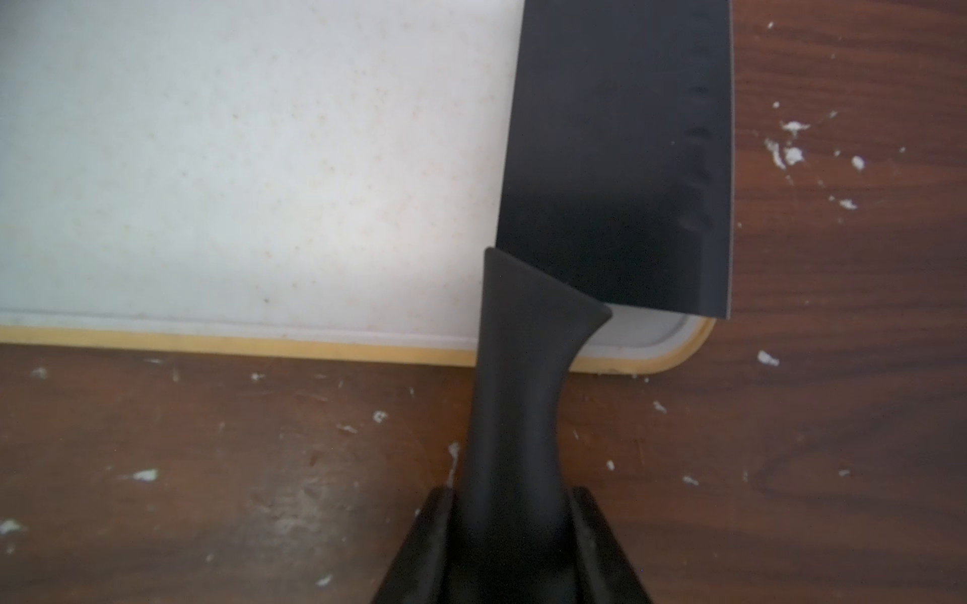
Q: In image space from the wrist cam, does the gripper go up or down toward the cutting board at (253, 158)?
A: up
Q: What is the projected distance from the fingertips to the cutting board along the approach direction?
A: 5.2 cm
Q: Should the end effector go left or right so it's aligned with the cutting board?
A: left
